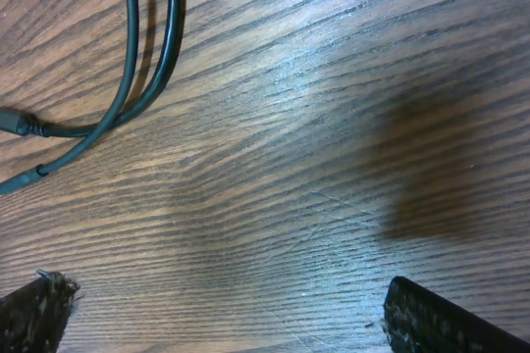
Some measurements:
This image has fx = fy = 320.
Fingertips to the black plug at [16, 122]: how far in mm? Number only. 133
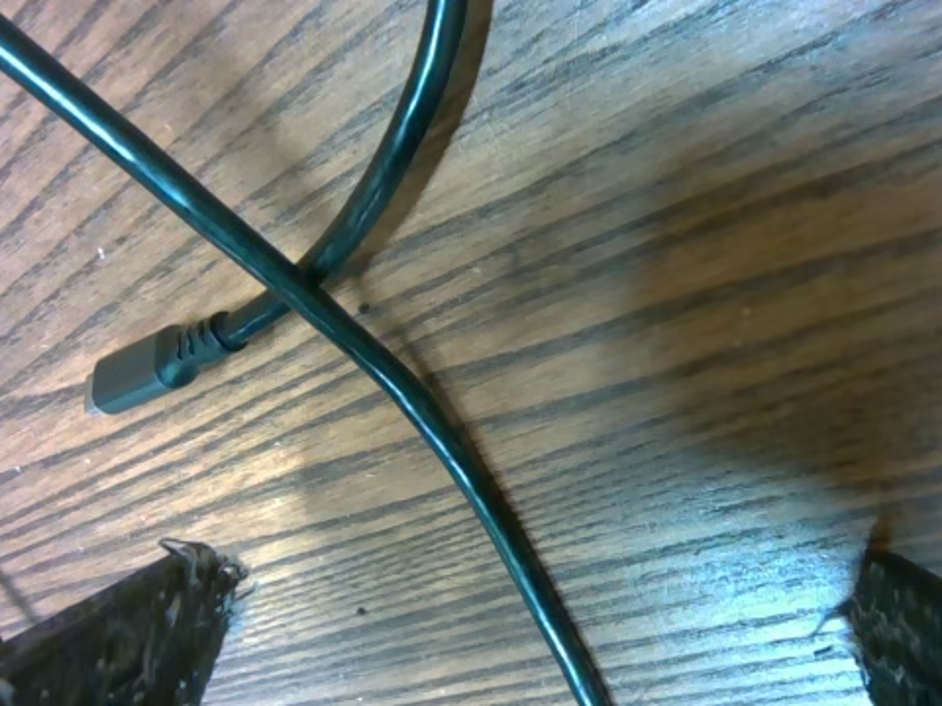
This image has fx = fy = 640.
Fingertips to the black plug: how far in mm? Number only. 76
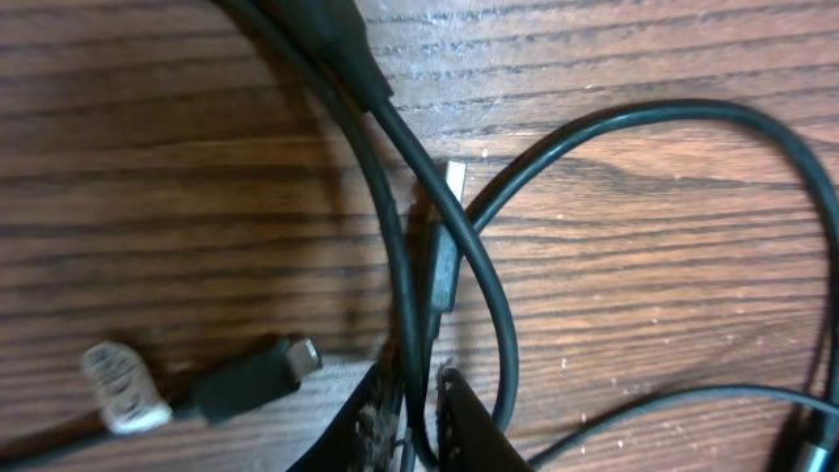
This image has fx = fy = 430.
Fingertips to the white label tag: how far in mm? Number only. 59
